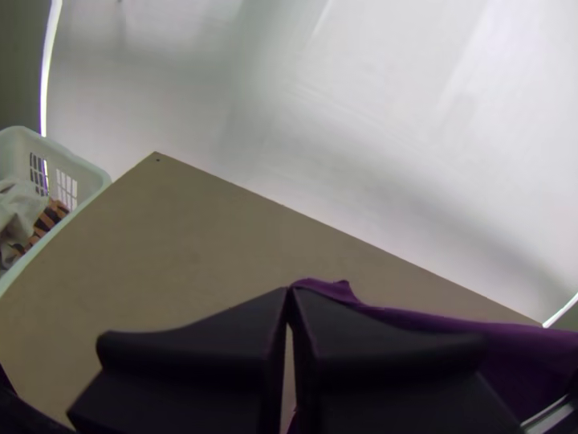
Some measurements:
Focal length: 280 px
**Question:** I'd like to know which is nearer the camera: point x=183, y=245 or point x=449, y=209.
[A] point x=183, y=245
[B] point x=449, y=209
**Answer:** A

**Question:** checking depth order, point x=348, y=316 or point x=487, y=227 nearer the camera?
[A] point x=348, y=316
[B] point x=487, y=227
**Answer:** A

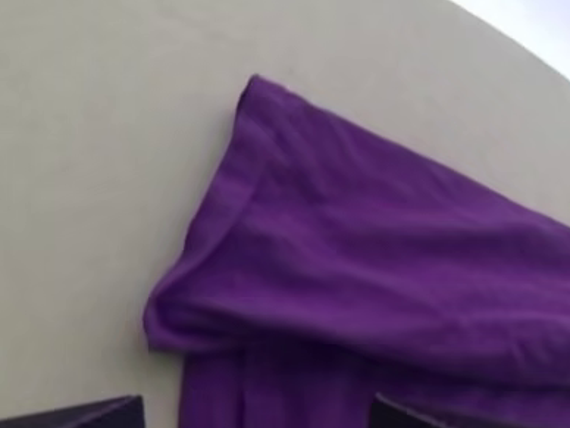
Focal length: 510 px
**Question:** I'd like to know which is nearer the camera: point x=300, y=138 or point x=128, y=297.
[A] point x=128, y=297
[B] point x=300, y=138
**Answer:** A

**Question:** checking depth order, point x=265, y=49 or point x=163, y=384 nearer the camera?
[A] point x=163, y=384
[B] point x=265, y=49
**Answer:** A

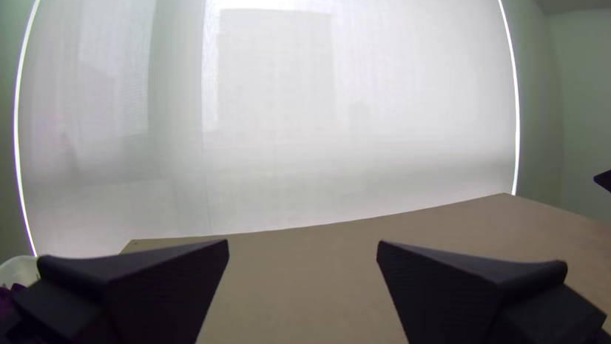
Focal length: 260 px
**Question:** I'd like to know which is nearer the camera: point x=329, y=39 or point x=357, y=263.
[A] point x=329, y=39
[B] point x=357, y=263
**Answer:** B

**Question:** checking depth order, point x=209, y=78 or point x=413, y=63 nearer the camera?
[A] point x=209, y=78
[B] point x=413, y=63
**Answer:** A

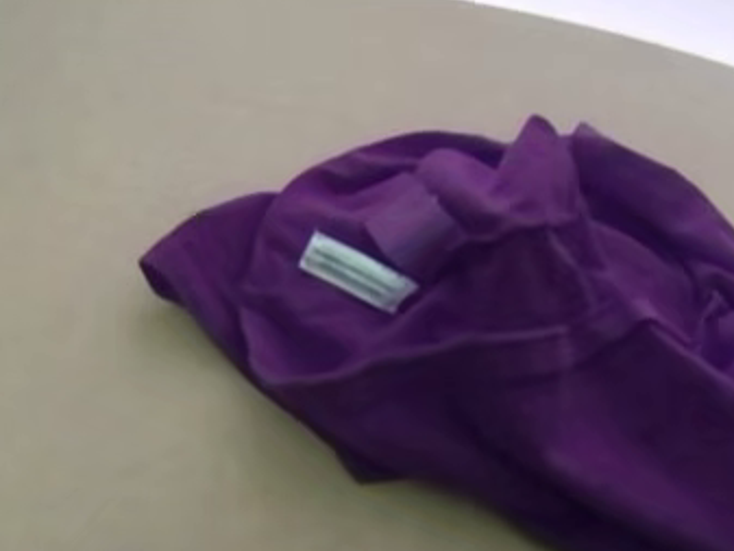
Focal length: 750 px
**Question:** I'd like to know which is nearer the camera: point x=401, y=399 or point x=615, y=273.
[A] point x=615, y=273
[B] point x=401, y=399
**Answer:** B

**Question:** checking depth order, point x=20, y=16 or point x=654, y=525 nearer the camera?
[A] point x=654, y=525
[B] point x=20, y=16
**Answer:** A

